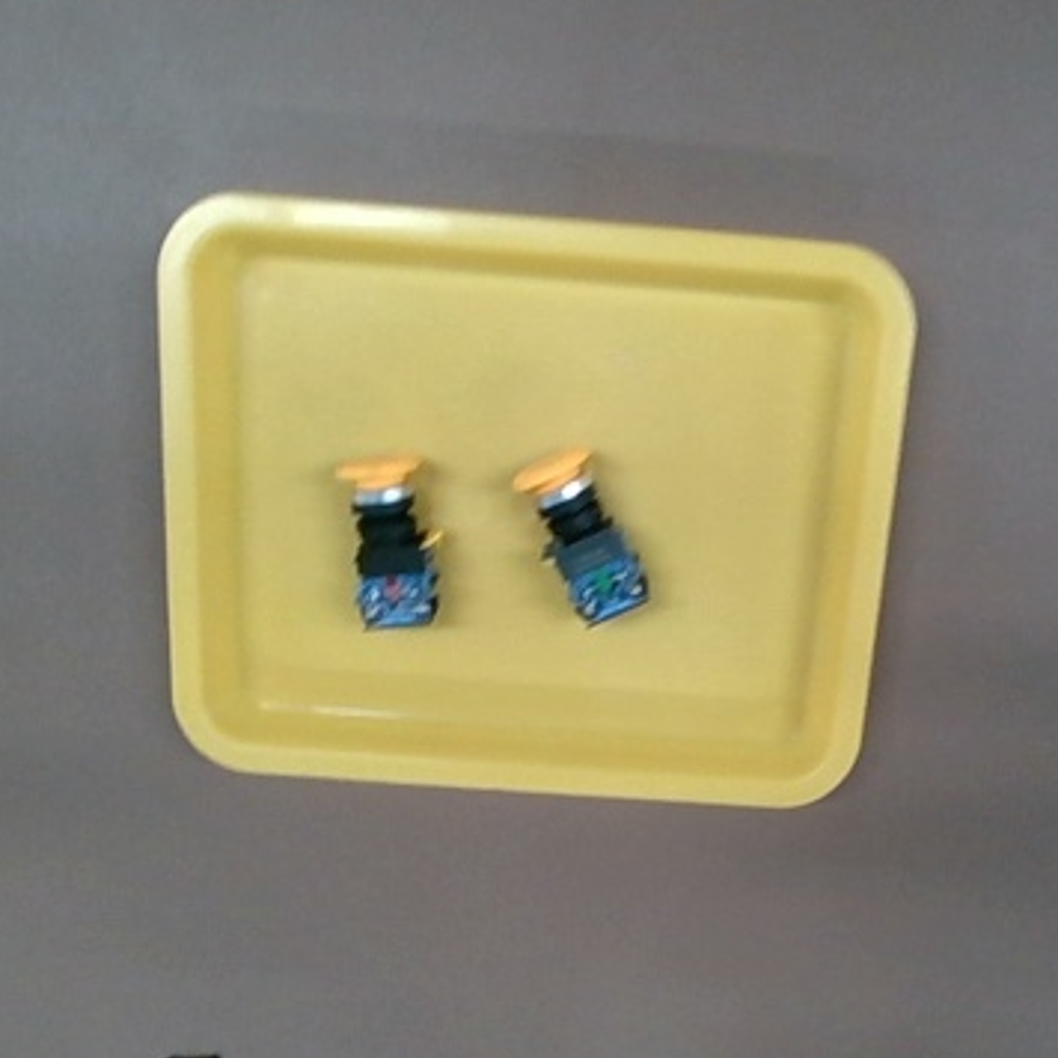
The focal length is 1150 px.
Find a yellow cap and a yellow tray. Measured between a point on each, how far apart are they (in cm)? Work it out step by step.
Yellow cap: at (551, 474), depth ≈ 53.0 cm
Yellow tray: at (729, 370), depth ≈ 54.3 cm
Difference across the image ≈ 9.7 cm
Depth difference = 54.3 - 53.0 = 1.3 cm
Straight-line distance = √(difference across the image² + depth difference²) = √(9.7² + 1.3²) = 9.8 cm
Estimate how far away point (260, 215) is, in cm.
50.1
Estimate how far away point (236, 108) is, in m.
0.508
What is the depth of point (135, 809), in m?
0.598
